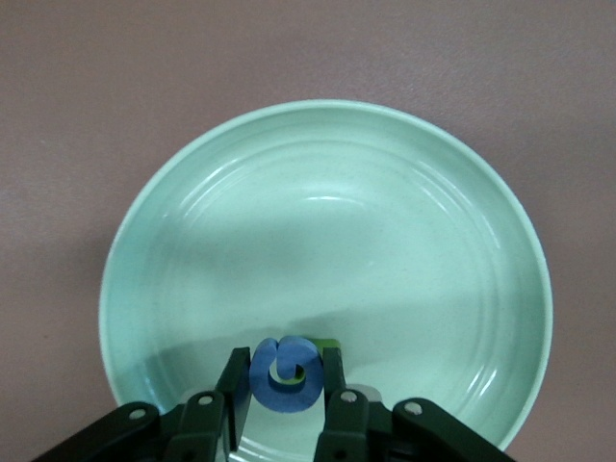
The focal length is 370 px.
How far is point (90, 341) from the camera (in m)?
0.19
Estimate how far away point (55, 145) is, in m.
0.17
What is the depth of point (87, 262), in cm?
18.3
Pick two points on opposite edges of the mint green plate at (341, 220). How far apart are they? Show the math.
Actual size ≈ 18.2 cm
Edge pixels: (114, 240), (550, 288)
Size in pixels = √((550 − 114)² + (288 − 240)²) = 439 px
